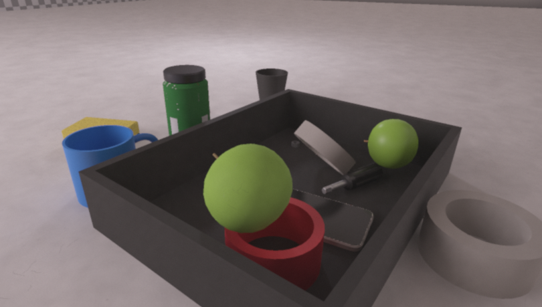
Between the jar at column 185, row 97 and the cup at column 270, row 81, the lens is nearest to the jar.
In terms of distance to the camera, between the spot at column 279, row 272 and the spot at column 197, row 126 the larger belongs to the spot at column 197, row 126.
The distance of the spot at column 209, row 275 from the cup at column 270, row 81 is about 0.53 m.
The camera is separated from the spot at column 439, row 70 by 1.14 m.
